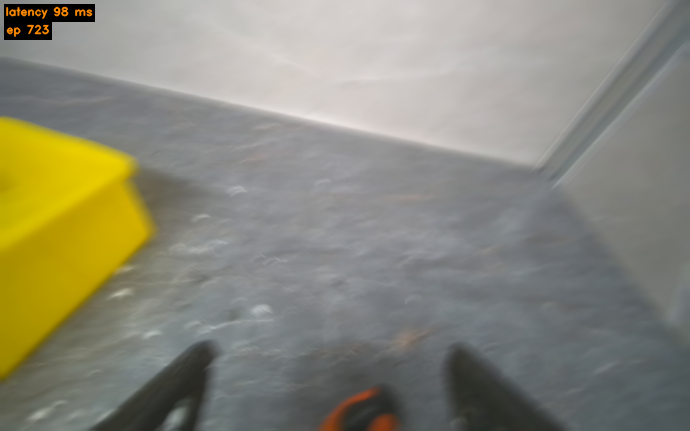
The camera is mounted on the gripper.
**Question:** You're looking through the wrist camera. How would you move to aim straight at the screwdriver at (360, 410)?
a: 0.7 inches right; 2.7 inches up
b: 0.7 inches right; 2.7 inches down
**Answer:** b

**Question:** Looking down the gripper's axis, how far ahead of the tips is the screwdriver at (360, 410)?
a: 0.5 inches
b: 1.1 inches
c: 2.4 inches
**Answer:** a

